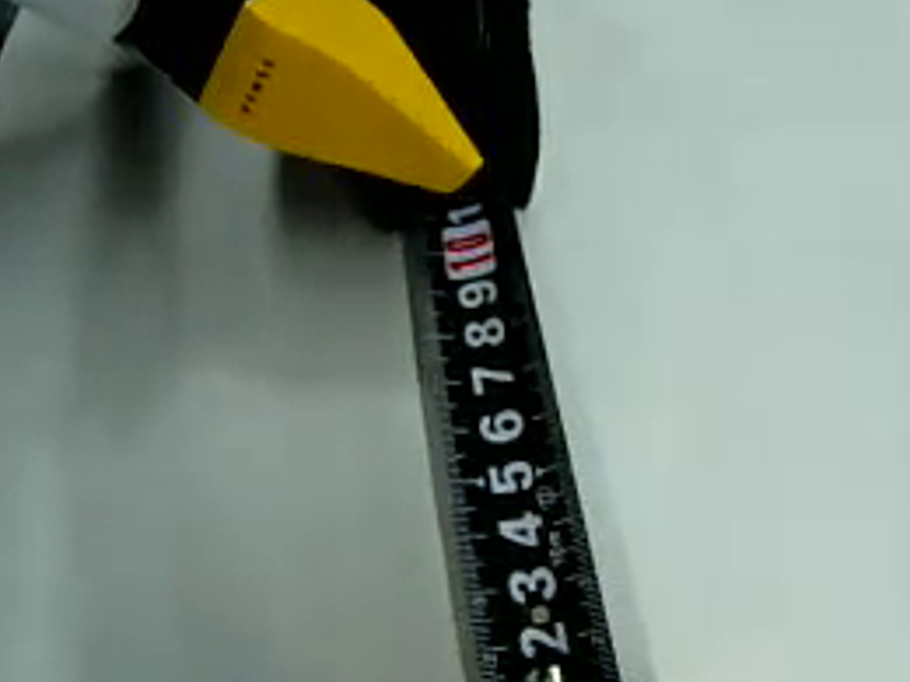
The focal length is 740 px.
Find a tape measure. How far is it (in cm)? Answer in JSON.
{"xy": [533, 613], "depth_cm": 11.3}
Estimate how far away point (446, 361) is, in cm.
12.9
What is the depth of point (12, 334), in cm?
16.4
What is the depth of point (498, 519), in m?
0.119
